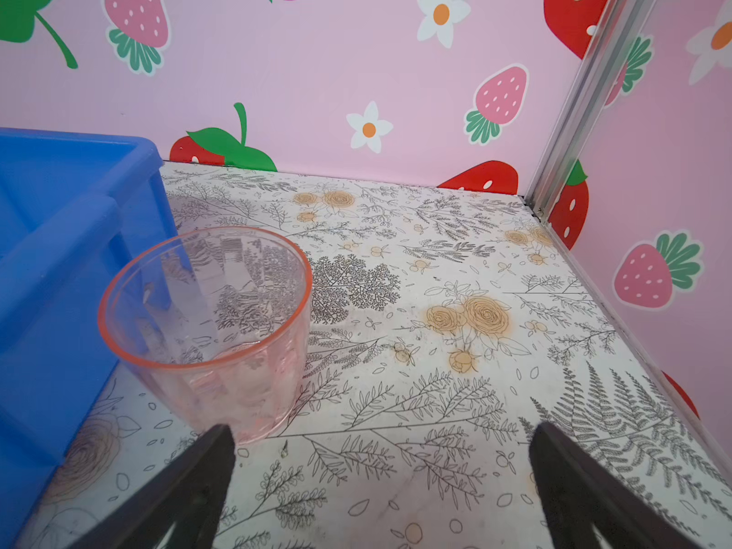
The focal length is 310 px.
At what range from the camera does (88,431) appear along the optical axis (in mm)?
179

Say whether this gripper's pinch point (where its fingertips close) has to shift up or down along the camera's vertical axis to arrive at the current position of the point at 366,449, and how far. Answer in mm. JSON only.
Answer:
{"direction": "down", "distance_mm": 47}

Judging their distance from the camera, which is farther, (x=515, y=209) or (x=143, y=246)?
(x=515, y=209)

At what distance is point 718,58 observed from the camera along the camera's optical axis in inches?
9.71

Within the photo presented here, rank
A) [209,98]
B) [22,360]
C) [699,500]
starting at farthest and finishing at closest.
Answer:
[209,98], [699,500], [22,360]

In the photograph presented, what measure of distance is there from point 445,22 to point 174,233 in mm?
365

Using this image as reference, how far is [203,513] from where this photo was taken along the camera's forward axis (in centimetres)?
8.5

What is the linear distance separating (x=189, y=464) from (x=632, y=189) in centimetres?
44.1

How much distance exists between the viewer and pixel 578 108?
0.387 m

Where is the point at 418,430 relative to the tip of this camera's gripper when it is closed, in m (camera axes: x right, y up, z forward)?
(0.029, -0.042, 0.096)

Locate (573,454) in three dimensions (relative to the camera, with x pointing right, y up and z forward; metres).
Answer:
(0.052, -0.042, 0.076)

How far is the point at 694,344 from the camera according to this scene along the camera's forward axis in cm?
25.8

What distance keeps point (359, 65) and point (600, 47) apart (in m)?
0.293

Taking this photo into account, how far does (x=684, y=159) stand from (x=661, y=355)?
176 millimetres

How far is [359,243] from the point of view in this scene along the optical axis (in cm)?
32.5

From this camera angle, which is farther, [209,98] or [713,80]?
[209,98]

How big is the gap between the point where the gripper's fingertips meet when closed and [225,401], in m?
0.080

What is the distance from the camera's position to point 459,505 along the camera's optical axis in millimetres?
165

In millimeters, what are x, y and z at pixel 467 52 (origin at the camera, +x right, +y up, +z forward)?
(127, 258, 371)

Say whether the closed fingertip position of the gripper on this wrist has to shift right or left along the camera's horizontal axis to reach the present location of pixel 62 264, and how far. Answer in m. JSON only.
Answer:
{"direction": "left", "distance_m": 0.129}

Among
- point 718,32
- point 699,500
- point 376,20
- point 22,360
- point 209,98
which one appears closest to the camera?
point 22,360

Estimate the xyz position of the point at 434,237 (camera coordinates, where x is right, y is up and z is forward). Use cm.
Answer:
(7.8, 3.9, 34.5)

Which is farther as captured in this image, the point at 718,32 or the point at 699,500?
the point at 718,32

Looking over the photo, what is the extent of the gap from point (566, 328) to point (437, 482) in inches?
6.87

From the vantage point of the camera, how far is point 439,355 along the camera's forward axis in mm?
232

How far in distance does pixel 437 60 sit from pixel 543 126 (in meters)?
0.176

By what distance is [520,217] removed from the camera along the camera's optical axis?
1.292 feet
